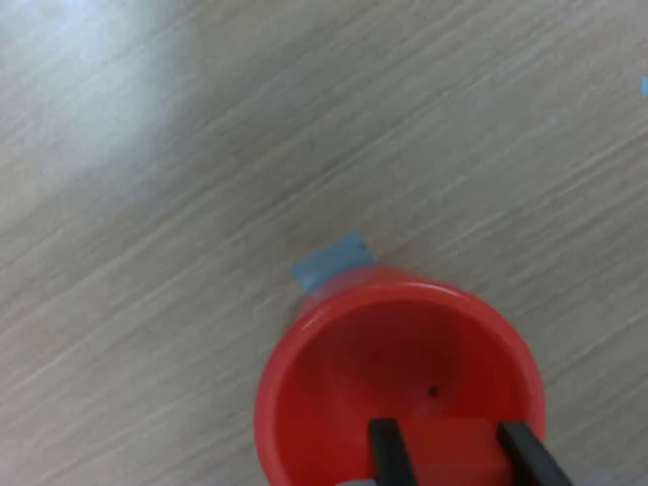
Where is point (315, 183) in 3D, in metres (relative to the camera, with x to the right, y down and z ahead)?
(-0.003, -0.026, 0.264)

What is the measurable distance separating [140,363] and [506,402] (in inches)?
6.09

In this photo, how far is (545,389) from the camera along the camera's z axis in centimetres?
28.2

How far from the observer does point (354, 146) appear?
0.263 metres

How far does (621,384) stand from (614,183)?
3.58 inches

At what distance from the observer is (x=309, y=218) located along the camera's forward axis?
0.267m

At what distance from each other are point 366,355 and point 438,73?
124 mm

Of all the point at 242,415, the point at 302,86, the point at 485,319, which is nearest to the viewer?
the point at 485,319

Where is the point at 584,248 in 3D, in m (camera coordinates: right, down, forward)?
(0.114, 0.002, 0.273)

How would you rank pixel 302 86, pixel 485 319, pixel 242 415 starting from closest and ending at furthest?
1. pixel 485 319
2. pixel 302 86
3. pixel 242 415

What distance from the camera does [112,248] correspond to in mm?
265

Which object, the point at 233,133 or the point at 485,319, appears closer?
the point at 485,319

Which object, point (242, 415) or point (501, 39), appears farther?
point (242, 415)

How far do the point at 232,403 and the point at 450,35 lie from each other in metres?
0.184

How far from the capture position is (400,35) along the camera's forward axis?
257 millimetres

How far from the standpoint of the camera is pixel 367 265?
0.268 metres

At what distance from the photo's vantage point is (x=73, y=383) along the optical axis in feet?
0.897

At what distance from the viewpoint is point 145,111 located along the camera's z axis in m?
0.257

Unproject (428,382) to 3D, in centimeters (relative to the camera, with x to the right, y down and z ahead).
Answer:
(4.6, 6.0, 27.2)

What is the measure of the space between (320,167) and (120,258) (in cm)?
9.4

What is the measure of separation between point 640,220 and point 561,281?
43 mm

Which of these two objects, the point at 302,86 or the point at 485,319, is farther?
the point at 302,86

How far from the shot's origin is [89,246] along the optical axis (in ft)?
0.869
